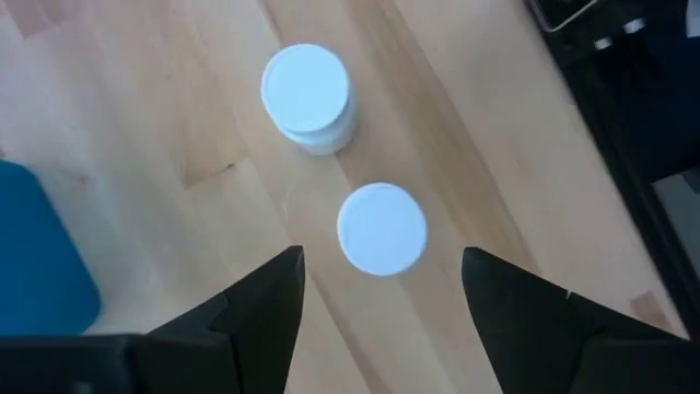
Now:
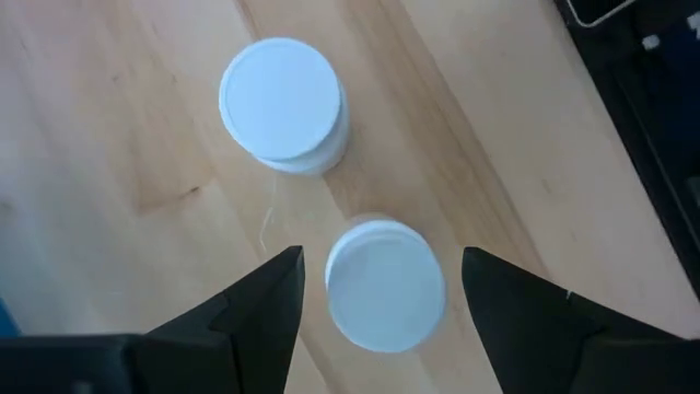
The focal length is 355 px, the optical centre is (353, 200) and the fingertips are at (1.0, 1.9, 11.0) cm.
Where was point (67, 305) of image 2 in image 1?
[134, 263]
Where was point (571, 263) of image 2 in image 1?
[546, 236]
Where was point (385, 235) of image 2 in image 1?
[383, 190]
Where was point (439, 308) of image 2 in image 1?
[420, 249]
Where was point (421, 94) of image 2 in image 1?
[417, 89]
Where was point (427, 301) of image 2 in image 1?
[413, 240]
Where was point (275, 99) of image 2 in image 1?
[301, 88]
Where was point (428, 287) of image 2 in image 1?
[413, 234]
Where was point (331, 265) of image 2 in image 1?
[341, 218]
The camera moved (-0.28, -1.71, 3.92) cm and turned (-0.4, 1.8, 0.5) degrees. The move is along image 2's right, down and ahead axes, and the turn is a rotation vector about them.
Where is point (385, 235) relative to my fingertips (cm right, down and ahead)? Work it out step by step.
Match in image 1: (383, 190)
Lens distortion: small
Corrected for the turn = (383, 190) rotated by (0.4, -1.8, -0.5) degrees = (372, 187)
Shift in y = 187 - 235 = -48 px
Pixels from centre = 187 - 200 = -13 px
Depth = (focal length * move down - pixels from centre * move ahead) / shift = (355 * (-1.71) - (-13) * 3.92) / (-48) = (-607.05 - (-50.96)) / (-48) = -556.09 / (-48) = 11.6 cm
Right of the camera = (x - centre x) * depth / focal length = (385 - 353) * 11.6 / 355 = 1.0 cm
Down from the camera = (y - centre y) * depth / focal length = (235 - 200) * 11.6 / 355 = 1.1 cm
From the fingertips = (right, down, depth) - fingertips = (1.0, 1.1, 11.6) - (1.0, 1.9, 11.0) = (0.0, -0.8, 0.6) cm
Is that point where the fingertips would close? maybe
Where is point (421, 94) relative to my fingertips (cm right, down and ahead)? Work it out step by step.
Match in image 1: (417, 89)
Lens distortion: small
Corrected for the turn = (417, 89) rotated by (0.4, -1.8, -0.5) degrees = (405, 86)
Shift in x = 405 - 421 = -16 px
Pixels from centre = 405 - 353 = 52 px
Depth = (focal length * move right - pixels from centre * move ahead) / shift = (355 * (-0.28) - 52 * 3.92) / (-16) = (-99.4 - 203.84) / (-16) = -303.24 / (-16) = 19.0 cm
Right of the camera = (x - centre x) * depth / focal length = (421 - 353) * 19.0 / 355 = 3.6 cm
Down from the camera = (y - centre y) * depth / focal length = (94 - 200) * 19.0 / 355 = -5.7 cm
From the fingertips = (right, down, depth) - fingertips = (3.6, -5.7, 19.0) - (1.0, 1.9, 11.0) = (2.6, -7.6, 8.0) cm
Is that point where the fingertips would close? no
